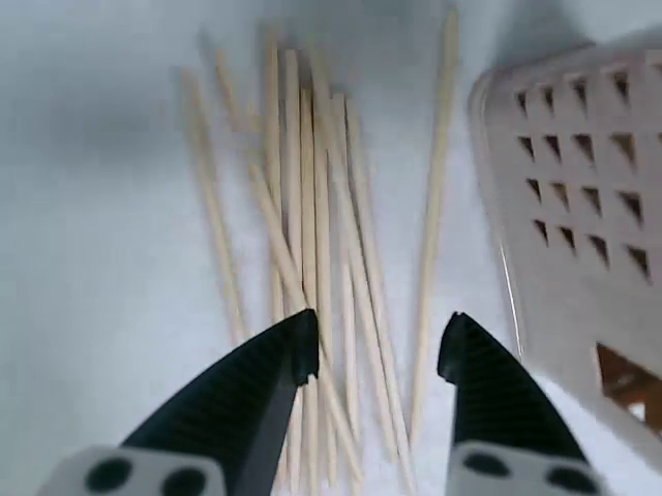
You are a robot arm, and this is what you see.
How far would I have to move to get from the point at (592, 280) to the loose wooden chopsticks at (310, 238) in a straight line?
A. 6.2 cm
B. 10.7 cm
B

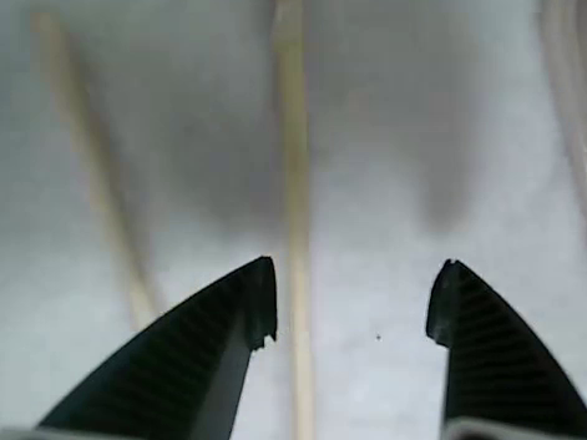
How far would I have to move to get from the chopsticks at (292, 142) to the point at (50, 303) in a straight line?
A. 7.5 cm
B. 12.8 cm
A

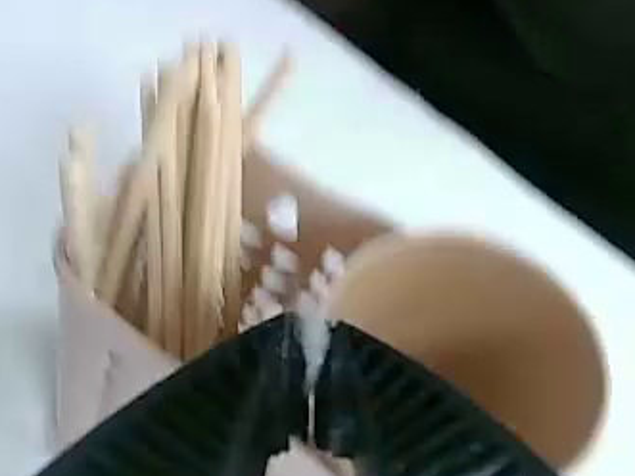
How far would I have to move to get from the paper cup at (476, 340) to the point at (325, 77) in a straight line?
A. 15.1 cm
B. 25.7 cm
B

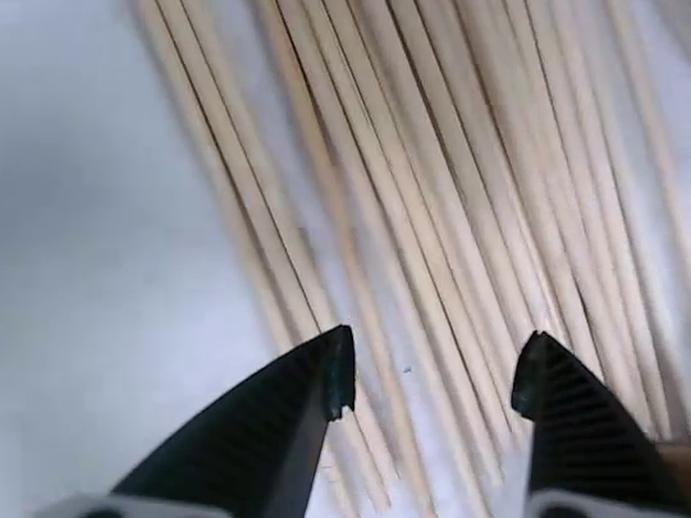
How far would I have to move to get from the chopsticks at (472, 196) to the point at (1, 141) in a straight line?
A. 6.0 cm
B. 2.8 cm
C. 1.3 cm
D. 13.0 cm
D

